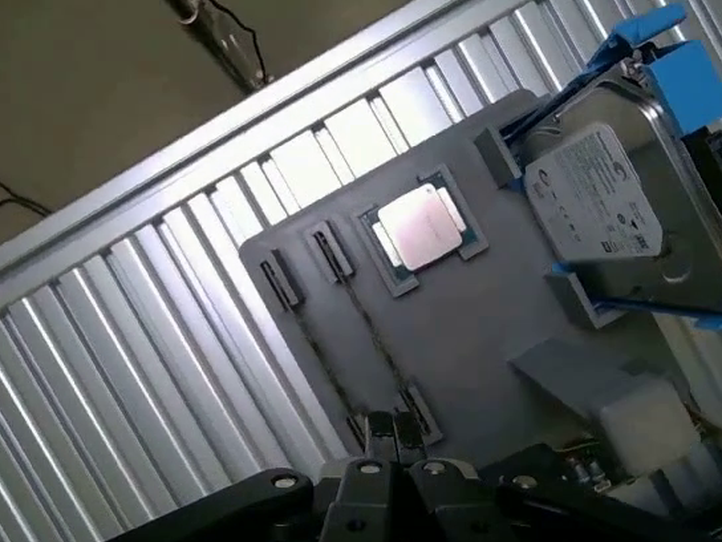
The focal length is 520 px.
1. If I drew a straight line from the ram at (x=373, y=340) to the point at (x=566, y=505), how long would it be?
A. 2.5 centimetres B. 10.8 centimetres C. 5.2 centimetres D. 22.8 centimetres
D
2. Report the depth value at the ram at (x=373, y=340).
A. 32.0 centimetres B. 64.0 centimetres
A
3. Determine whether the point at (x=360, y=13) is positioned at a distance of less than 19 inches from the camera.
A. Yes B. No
B
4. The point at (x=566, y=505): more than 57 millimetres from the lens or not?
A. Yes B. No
A
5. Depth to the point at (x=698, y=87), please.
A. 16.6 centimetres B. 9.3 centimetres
A
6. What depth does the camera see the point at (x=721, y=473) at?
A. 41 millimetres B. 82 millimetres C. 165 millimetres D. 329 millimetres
D
